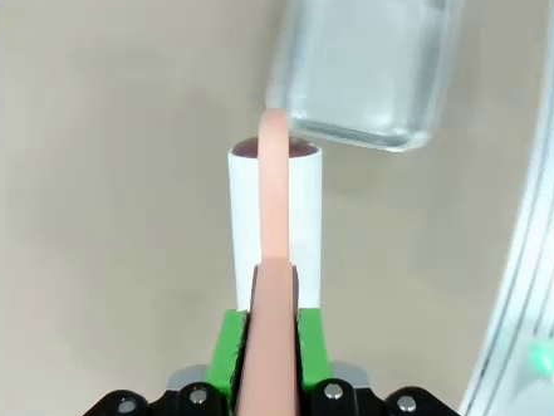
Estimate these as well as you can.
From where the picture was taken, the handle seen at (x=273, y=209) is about 0.17 m away.
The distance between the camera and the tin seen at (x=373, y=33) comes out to 0.39 m.
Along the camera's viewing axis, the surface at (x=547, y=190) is 0.52 m out.
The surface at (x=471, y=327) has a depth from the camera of 0.41 m.
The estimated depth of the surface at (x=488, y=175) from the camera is 0.39 m.
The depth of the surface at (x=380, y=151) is 0.40 m.
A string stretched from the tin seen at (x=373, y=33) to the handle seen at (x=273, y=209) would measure 0.28 m.
